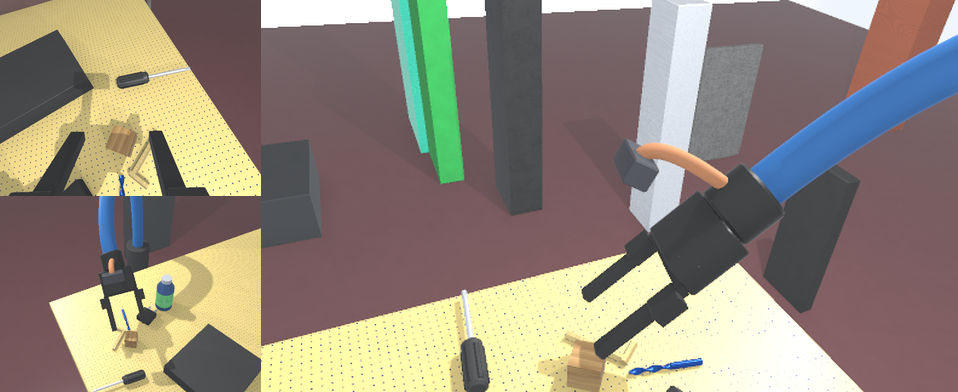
the block @ (122, 141) distance from lens	7.0 inches
the box @ (26, 88) camera range	9.4 inches
far object the screwdriver @ (142, 78) vs the hex key @ (138, 166)	the screwdriver
